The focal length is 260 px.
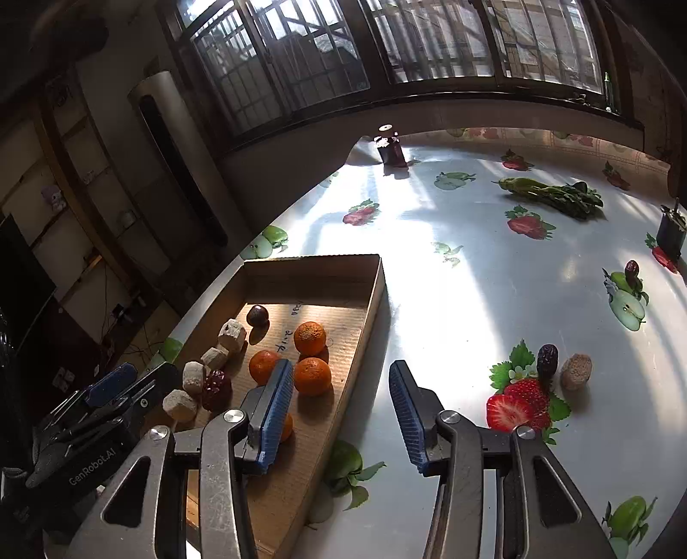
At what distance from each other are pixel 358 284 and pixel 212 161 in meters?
1.88

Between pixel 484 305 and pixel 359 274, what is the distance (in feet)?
0.46

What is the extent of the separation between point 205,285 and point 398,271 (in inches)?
68.96

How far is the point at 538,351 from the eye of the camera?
176 millimetres

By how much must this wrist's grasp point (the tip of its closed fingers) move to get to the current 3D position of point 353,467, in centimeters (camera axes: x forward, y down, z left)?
(3.8, 9.0, -0.9)

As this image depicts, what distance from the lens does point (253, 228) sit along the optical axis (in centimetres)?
214.7

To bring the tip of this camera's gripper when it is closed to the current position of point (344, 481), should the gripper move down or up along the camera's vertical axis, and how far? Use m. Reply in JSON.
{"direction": "down", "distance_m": 0.100}

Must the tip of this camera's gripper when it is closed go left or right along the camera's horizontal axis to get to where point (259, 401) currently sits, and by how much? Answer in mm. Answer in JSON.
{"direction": "left", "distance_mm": 29}

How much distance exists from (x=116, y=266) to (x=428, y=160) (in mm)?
1984

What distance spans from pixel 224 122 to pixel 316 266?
81.42 inches

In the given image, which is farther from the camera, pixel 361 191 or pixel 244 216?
pixel 244 216

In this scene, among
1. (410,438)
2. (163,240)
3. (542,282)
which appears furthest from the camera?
(163,240)

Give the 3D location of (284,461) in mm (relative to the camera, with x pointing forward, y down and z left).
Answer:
(181, 133, 45)

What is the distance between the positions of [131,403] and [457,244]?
0.35 meters

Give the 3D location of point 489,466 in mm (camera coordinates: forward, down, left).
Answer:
(62, 54, -48)

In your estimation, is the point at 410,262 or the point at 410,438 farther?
the point at 410,262

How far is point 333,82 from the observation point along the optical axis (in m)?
1.20

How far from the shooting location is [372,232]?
37.7cm

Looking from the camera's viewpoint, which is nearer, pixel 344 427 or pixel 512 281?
pixel 344 427

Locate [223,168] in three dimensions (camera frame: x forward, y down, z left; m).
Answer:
(1.769, -1.016, 0.916)

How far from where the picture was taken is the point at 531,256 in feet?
0.81

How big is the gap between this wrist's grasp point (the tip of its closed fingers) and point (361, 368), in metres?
0.10

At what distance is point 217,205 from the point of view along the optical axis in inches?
66.55

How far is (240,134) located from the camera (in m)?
1.66

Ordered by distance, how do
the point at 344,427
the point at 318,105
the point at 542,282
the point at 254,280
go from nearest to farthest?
the point at 344,427, the point at 542,282, the point at 254,280, the point at 318,105

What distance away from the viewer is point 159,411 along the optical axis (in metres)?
0.23

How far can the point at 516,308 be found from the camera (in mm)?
213
